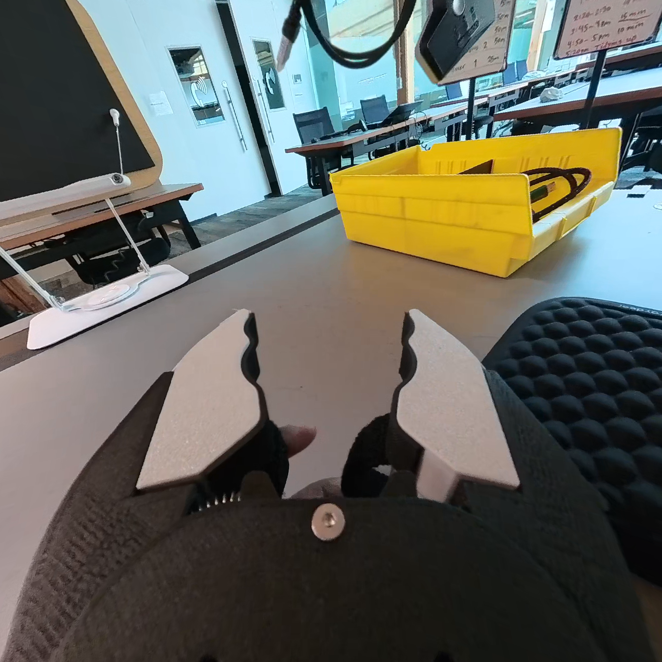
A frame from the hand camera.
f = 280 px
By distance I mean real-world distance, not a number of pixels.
The segment joining pixel [82, 306] and pixel [352, 185] has a length of 462 mm.
The segment joining pixel [523, 51] and pixel [182, 538] has a length of 7409 mm.
The segment joining pixel [296, 349] and pixel [429, 312] has a length of 138 mm.
The distance between the lens and pixel [429, 312] is 277 mm.
In the depth comparison of pixel [523, 51] and pixel [296, 349], the closer one is pixel [296, 349].
